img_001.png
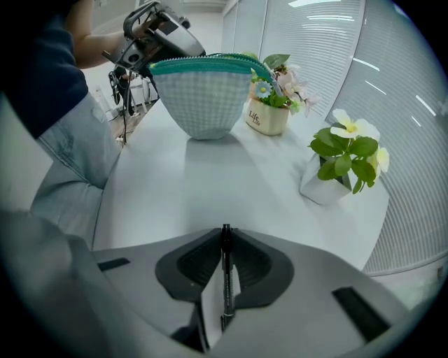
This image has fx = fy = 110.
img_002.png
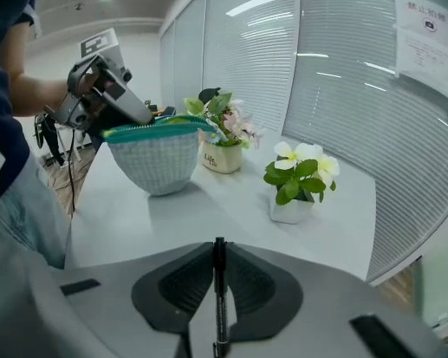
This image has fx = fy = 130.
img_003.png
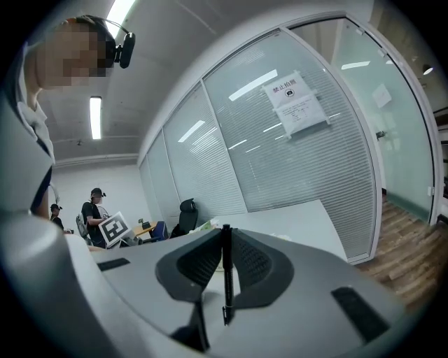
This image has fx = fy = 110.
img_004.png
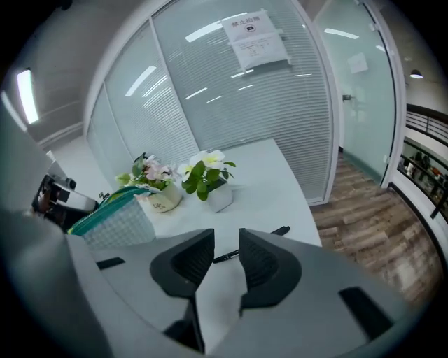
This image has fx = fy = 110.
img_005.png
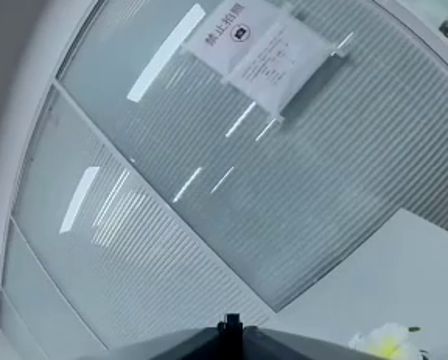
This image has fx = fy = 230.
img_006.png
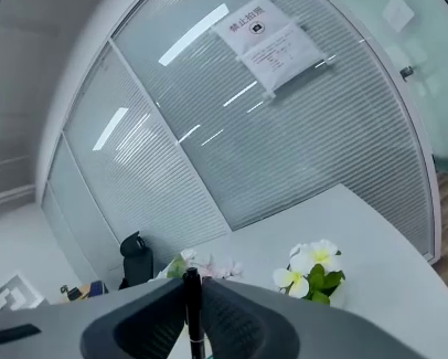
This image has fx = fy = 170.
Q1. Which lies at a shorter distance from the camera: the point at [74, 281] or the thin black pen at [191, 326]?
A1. the thin black pen at [191, 326]

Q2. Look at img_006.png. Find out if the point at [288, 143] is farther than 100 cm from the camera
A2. no

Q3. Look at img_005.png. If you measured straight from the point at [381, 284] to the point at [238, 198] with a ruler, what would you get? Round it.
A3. 54 cm

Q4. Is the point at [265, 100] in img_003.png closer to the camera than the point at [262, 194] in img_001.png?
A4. no

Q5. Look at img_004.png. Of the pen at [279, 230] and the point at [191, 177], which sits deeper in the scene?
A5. the point at [191, 177]

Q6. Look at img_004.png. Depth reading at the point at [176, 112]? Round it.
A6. 76 cm

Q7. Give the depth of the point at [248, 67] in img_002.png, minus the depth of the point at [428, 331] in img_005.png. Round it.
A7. 57 cm

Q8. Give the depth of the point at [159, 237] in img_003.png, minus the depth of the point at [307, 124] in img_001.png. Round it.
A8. 84 cm

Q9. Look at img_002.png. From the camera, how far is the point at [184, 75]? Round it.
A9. 157 cm

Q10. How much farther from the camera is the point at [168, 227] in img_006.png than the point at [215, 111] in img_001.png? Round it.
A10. 91 cm

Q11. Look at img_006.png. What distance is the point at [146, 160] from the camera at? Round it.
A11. 101 cm

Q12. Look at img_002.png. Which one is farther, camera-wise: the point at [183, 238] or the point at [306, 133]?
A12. the point at [306, 133]

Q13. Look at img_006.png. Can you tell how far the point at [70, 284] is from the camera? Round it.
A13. 185 cm

